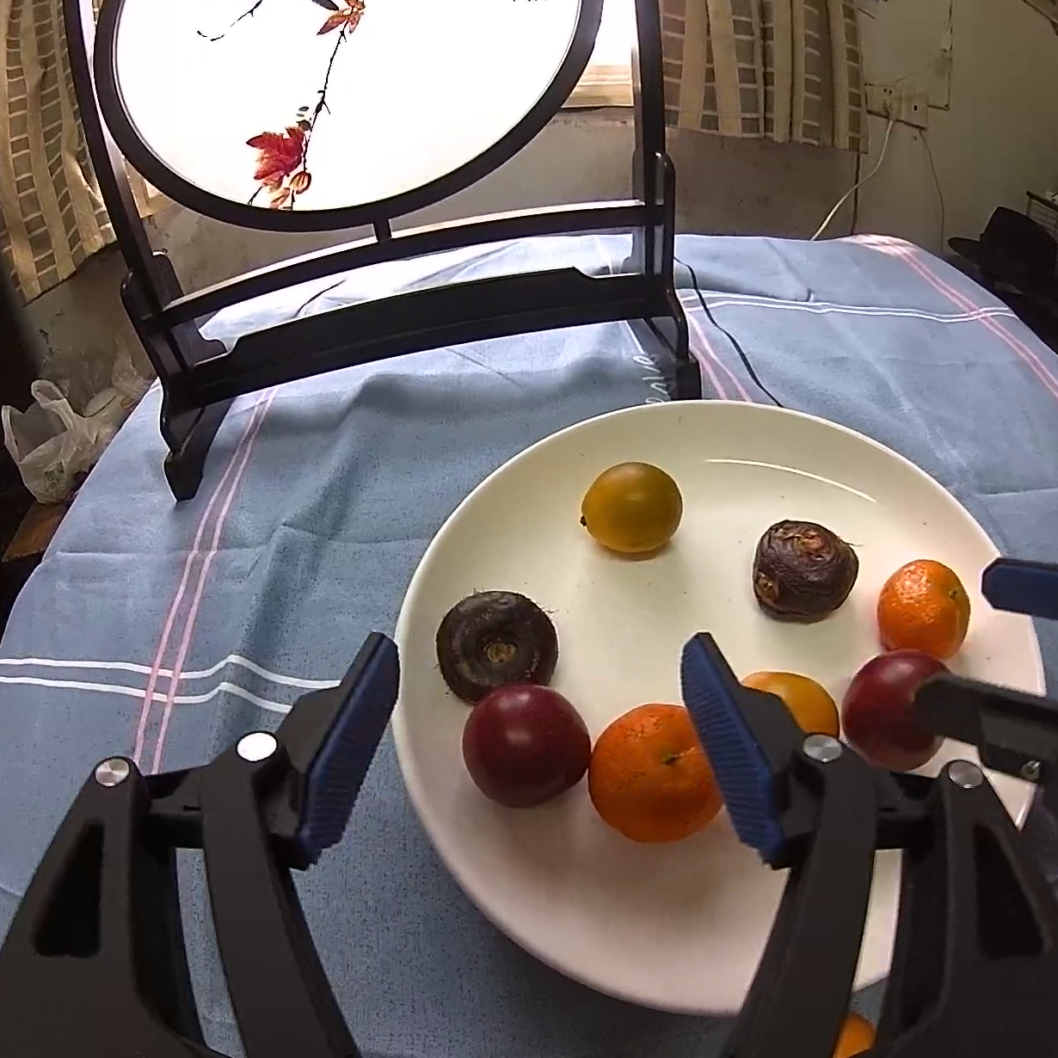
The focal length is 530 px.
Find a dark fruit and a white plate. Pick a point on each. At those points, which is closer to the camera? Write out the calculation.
Dark fruit: pixel (495, 637), depth ≈ 17.6 cm
White plate: pixel (648, 925), depth ≈ 12.0 cm
Compare the depths: 12.0 < 17.6
Answer: white plate
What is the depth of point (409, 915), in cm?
13.3
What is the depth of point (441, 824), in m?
0.131
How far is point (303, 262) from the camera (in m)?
0.279
